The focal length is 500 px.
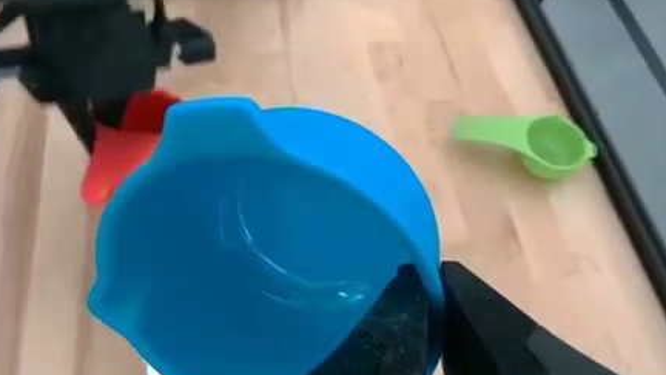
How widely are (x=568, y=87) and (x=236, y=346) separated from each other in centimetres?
53.4

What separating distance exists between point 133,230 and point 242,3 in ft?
1.771

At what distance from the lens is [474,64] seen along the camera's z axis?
1.884 ft

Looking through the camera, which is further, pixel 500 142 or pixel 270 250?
pixel 500 142

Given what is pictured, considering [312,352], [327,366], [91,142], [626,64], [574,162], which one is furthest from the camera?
[626,64]

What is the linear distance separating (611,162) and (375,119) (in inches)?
9.77

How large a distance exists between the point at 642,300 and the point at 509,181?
165mm

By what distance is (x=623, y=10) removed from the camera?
6.791ft

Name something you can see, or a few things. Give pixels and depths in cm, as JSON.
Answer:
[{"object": "light blue cup", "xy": [265, 250], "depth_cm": 13.7}]

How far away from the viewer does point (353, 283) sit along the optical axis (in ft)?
0.444

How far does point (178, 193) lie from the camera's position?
0.377ft

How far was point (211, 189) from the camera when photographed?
0.124m

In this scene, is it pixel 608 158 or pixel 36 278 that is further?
pixel 608 158

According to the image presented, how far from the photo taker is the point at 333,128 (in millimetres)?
105

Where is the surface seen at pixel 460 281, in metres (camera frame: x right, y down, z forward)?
(0.024, 0.018, 0.091)

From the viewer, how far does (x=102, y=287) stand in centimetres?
10.8

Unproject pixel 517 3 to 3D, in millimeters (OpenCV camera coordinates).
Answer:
(239, -238, 630)

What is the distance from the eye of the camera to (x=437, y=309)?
8.6 cm
